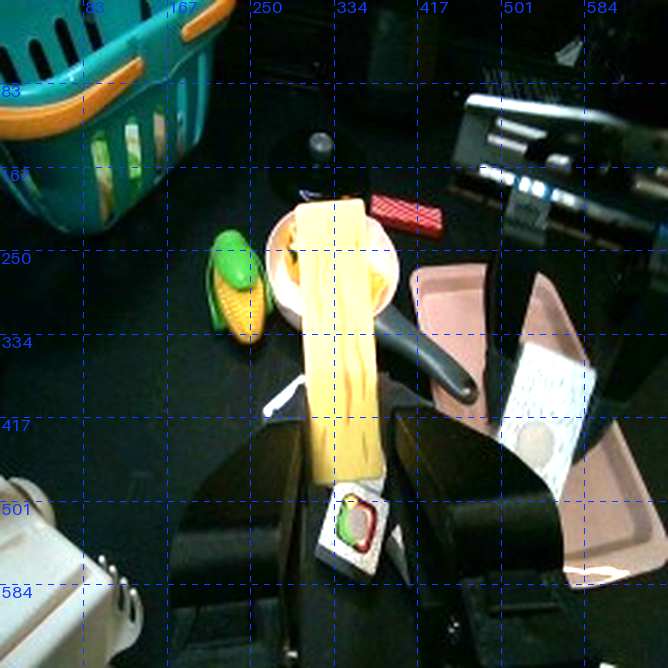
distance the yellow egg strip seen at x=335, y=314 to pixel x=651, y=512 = 31.2 cm.
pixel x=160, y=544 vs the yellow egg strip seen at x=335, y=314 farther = Pixel x=160, y=544.
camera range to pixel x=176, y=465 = 30.3 cm.
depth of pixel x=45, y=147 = 31.7 cm.
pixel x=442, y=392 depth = 34.7 cm.
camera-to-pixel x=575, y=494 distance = 32.2 cm.
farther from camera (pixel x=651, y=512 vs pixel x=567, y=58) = Pixel x=567, y=58.
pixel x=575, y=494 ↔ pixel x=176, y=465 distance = 31.0 cm.
